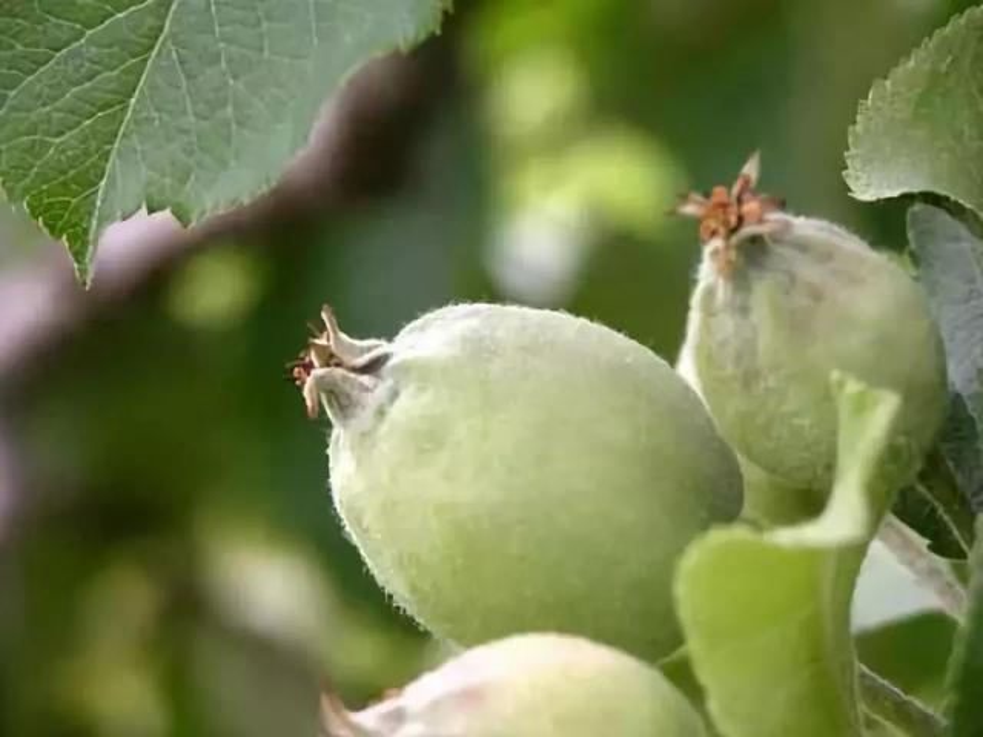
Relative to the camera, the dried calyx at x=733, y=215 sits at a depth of 0.23 meters.
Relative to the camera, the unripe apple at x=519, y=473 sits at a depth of 0.21 meters.
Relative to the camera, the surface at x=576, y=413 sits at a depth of 0.22 meters.
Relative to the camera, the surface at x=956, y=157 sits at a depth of 0.24 meters.
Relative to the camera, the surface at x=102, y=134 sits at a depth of 0.25 meters.
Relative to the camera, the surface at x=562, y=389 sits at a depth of 0.22 meters.
